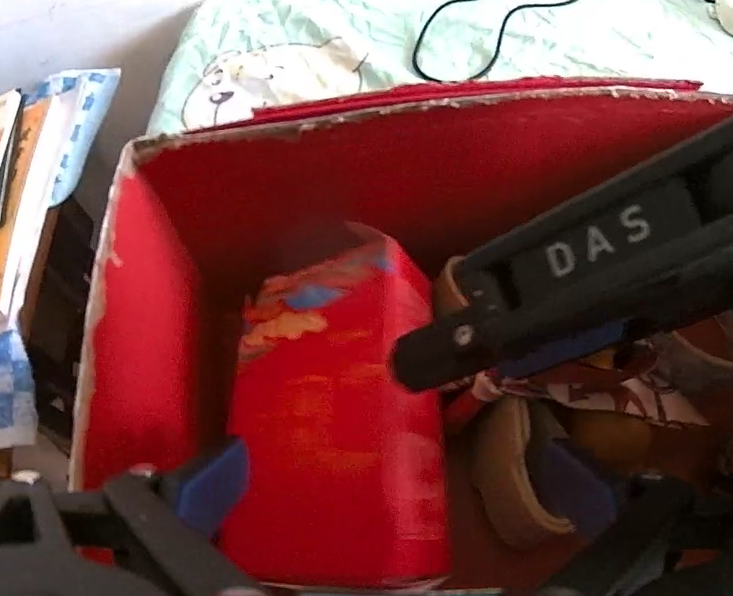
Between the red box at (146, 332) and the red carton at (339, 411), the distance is 77 mm.
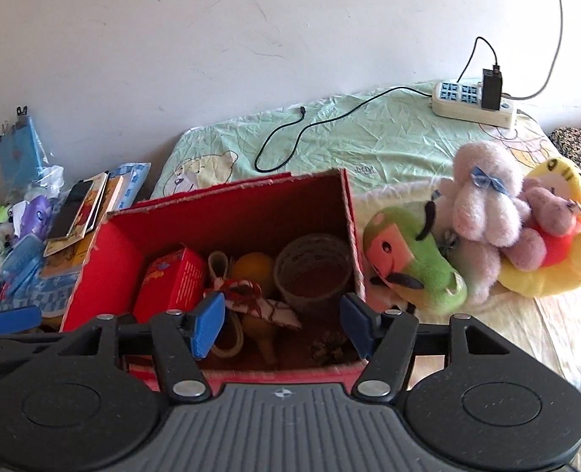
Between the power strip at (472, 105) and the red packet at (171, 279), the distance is 555 mm.
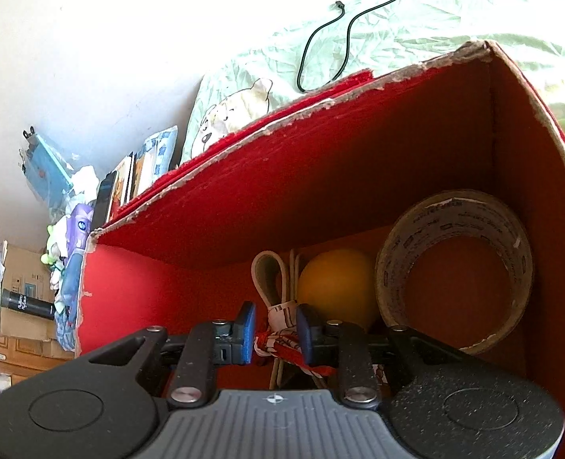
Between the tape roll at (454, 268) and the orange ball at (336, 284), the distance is 83 mm.
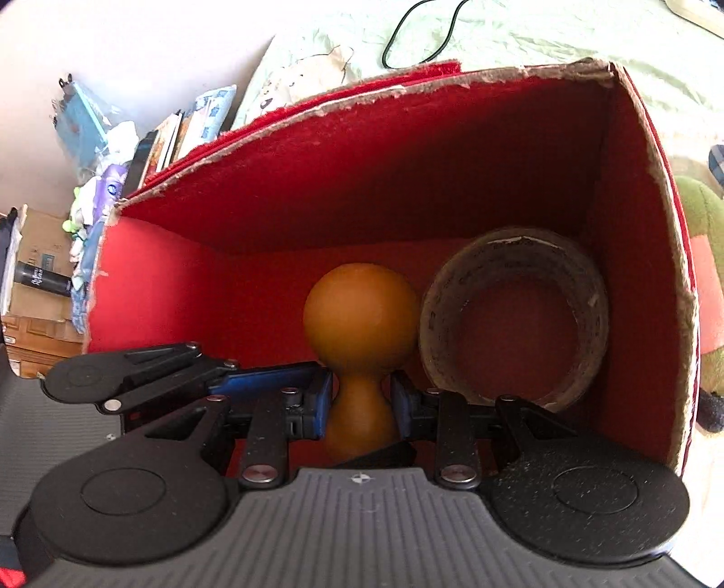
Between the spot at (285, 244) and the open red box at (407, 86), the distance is 176 mm.
